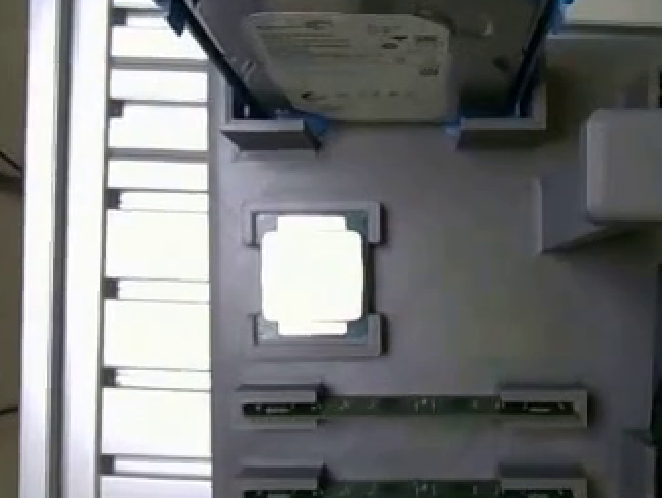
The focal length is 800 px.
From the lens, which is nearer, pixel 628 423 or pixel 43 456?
pixel 628 423

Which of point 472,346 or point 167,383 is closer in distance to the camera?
point 472,346

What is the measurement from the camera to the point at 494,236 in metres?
0.341

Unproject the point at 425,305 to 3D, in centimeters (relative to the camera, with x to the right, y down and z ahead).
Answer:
(4.1, 2.5, 34.2)

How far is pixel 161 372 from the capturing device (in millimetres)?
362

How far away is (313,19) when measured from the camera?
234 millimetres

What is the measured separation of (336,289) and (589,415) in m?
0.122

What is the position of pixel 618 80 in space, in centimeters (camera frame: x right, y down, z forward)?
(12.3, -7.2, 34.2)

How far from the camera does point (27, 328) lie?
0.367 meters

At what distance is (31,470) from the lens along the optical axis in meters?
0.361

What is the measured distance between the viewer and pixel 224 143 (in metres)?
0.356

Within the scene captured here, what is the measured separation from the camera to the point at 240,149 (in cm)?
35.3

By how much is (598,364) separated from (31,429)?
251mm

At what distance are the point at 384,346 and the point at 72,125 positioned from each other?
0.172 metres

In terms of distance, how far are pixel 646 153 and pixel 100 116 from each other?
251 mm

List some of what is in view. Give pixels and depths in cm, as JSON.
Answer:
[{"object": "square silver processor", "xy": [311, 275], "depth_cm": 33.5}, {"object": "silver hard drive", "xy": [370, 29], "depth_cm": 24.0}, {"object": "gray tray", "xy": [449, 326], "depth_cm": 34.0}, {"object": "gray block", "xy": [636, 167], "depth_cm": 20.3}]

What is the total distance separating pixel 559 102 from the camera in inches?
13.48
